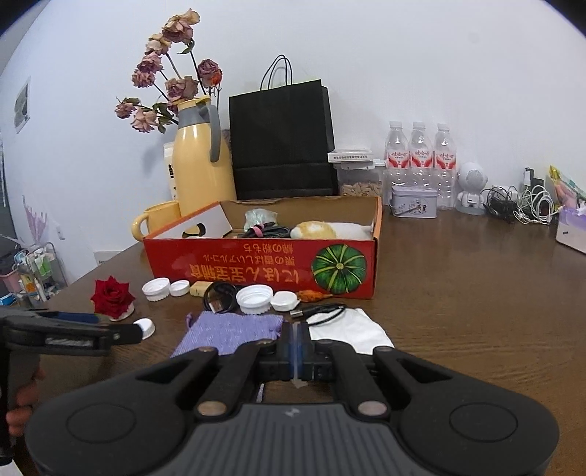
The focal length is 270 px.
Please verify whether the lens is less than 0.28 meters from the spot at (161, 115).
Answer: nope
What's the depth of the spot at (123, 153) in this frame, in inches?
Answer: 34.0
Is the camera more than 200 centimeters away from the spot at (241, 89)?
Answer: nope
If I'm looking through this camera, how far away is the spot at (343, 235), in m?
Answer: 0.363
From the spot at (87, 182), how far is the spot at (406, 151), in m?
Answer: 1.329
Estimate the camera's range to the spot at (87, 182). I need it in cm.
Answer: 98.3
